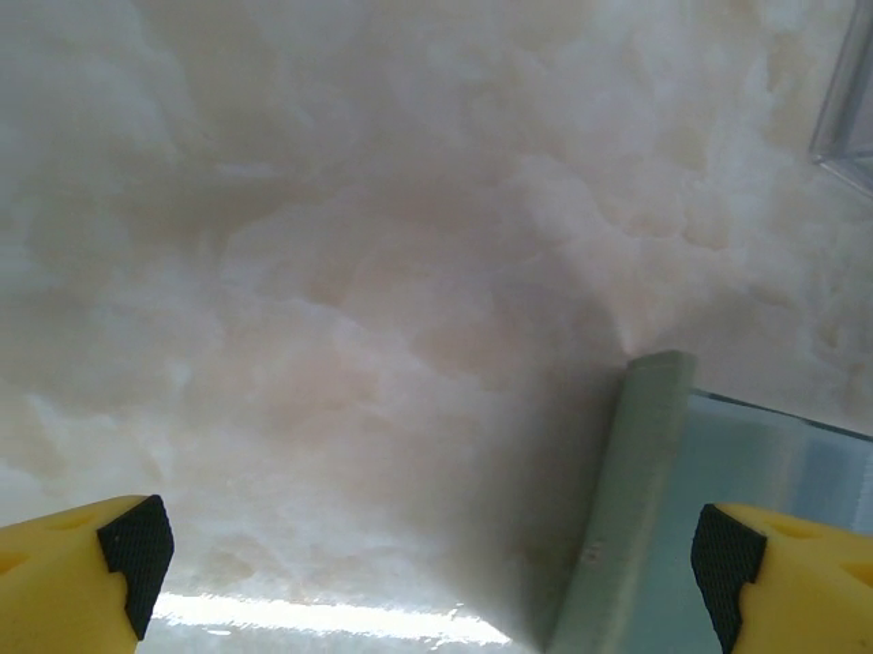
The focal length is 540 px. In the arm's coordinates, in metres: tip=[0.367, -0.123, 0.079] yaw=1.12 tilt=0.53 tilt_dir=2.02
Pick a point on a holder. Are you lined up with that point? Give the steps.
Holder: pixel (634, 518)
Going straight down, the gripper lands at: (355, 440)
Gap right in the image: about 0.078 m
Gap up in the image: about -0.024 m
Image right, in the arm's axes = (cos(yaw), sin(yaw)) = (cos(1.12), sin(1.12)) = (0.436, 0.900)
Image up, in the arm's axes = (-sin(yaw), cos(yaw)) = (-0.900, 0.436)
Move = gap right * image right + gap up * image up = 0.078 * (0.436, 0.900) + (-0.024) * (-0.900, 0.436) = (0.056, 0.060) m
Goal = tip + move = (0.367, -0.123) + (0.056, 0.060) = (0.423, -0.063) m
Distance to move = sqrt(0.056^2 + 0.060^2) = 0.082 m
Lined up (within 0.02 m)? 0.082 >= 0.02, so no
